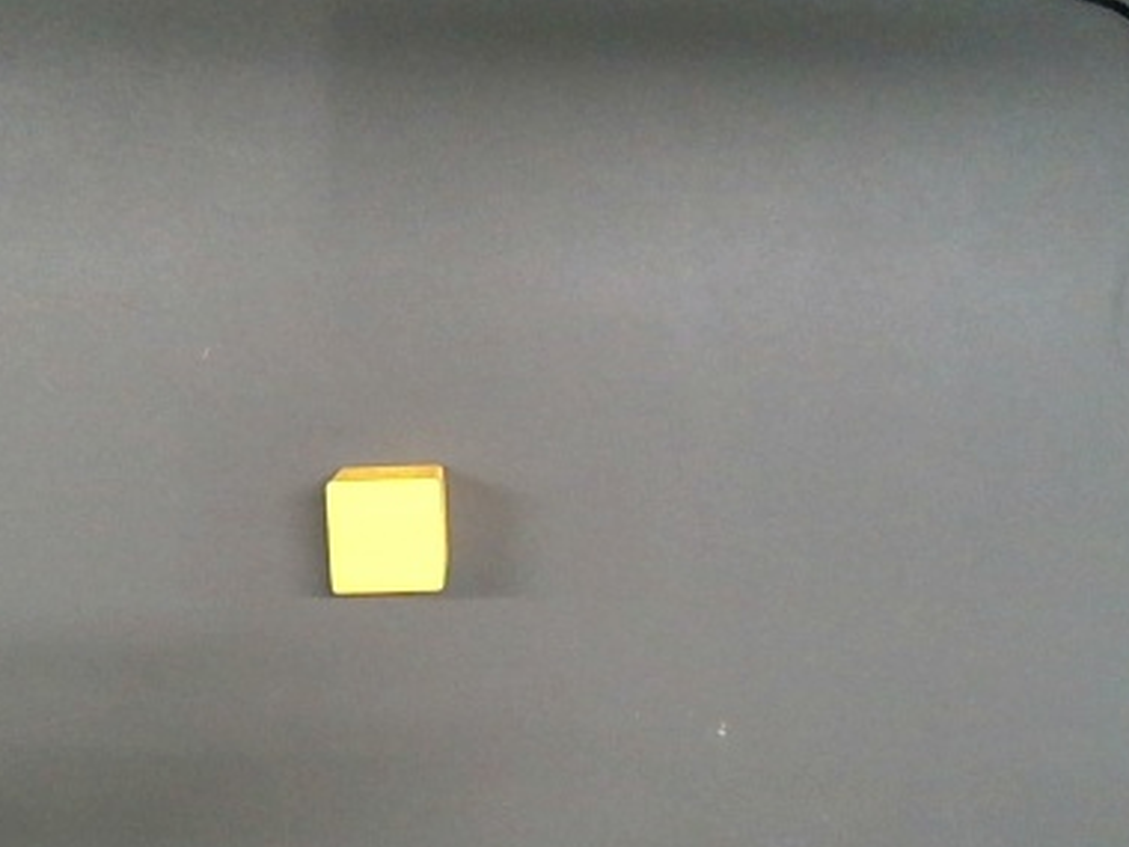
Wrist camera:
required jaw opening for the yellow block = 2.0 inches.
